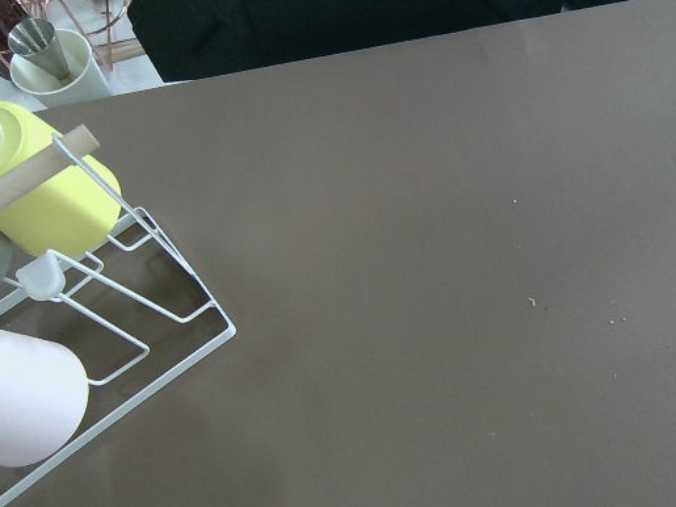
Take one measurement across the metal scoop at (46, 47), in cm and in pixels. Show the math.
Real size ≈ 3.4 cm
Opposite edges: (36, 64), (56, 33)
Apparent size = √((56 − 36)² + (64 − 33)²) = 37 px
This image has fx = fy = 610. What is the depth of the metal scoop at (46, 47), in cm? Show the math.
Depth = focal length × real size ÷ apparent size = 610 × 3.4 ÷ 37 = 56.1 cm
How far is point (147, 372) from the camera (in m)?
0.45
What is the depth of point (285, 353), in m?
0.46
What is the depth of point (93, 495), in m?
0.42
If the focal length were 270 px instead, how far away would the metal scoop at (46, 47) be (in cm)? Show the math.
Depth = focal length × real size ÷ apparent size = 270 × 3.4 ÷ 37 = 24.8 cm
